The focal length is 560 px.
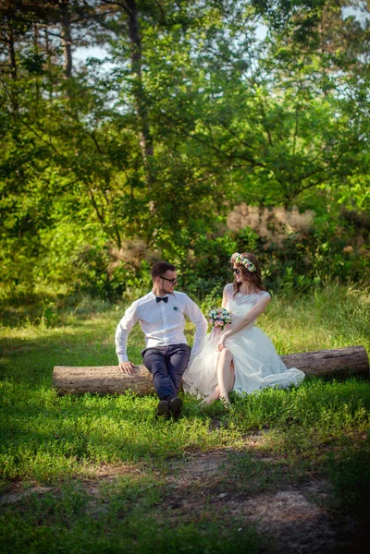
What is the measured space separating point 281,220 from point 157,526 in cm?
883

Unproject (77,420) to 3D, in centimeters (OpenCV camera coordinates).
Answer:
(-102, 136, 532)

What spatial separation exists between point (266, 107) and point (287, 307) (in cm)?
502

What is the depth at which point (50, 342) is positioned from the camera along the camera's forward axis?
9203 millimetres

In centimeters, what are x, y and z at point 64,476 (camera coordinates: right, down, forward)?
(-90, 150, 420)

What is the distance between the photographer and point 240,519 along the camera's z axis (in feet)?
11.3

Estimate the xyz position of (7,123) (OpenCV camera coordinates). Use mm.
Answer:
(-3820, -3321, 12094)

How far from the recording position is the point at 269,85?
13.0 metres

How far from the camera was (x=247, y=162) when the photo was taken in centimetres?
1323

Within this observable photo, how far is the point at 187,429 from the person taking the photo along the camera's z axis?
5078mm

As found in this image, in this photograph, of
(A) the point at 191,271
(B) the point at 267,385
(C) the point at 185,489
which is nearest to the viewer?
(C) the point at 185,489

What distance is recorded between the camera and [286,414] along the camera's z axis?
17.0ft

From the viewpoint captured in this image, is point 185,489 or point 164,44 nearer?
point 185,489

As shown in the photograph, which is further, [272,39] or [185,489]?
[272,39]

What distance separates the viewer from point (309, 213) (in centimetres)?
1146

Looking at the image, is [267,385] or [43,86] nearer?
[267,385]

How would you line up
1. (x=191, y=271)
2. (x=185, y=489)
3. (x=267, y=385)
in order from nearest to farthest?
(x=185, y=489) < (x=267, y=385) < (x=191, y=271)

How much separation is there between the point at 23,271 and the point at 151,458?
31.0 ft

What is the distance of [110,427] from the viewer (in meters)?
5.05

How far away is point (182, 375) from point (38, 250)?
8.19 meters

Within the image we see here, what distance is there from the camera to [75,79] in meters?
12.3

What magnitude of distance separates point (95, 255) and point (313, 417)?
28.3 ft

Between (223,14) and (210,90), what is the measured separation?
7.79 feet
